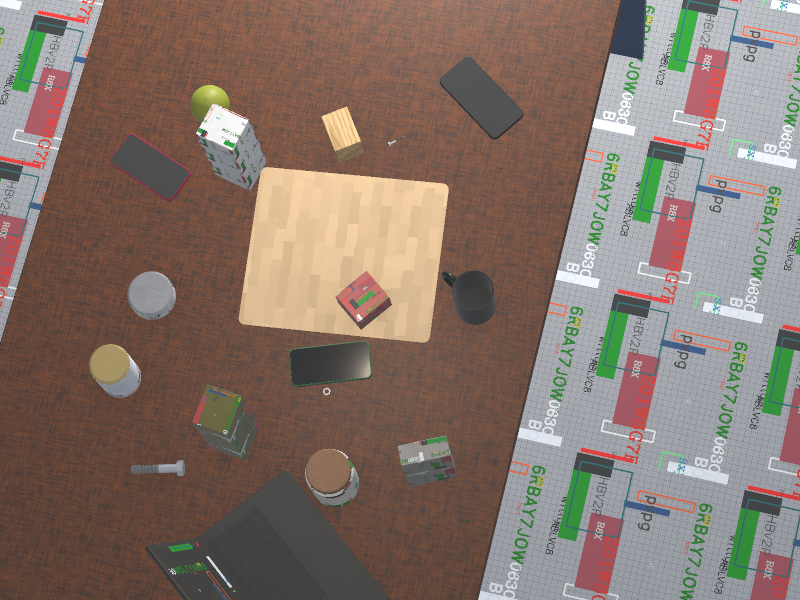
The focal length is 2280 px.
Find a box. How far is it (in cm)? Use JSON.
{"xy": [427, 461], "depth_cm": 389.1}
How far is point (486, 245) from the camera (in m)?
4.169
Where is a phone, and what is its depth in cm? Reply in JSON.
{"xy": [481, 98], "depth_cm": 424.0}
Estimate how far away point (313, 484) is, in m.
3.950
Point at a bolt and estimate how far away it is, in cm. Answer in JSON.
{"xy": [161, 468], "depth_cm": 408.4}
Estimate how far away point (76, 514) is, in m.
4.095
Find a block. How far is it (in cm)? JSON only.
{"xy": [342, 134], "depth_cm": 418.4}
